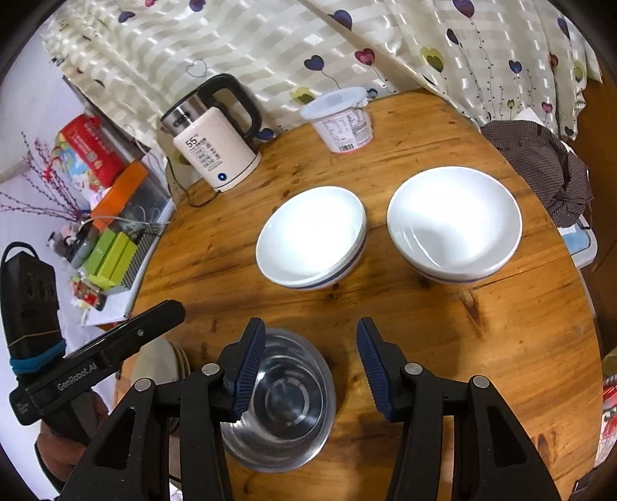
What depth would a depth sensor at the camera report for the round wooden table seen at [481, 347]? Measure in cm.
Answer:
14.5
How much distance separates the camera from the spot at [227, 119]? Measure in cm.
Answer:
42.6
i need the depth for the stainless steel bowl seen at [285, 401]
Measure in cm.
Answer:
19.6
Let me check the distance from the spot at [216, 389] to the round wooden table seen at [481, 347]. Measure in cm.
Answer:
19.0
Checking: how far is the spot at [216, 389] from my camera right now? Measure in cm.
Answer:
6.7
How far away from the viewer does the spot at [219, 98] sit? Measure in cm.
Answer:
40.9
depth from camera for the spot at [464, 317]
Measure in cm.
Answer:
16.5
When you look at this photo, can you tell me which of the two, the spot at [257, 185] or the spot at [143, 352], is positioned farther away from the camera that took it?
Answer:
spot at [257, 185]
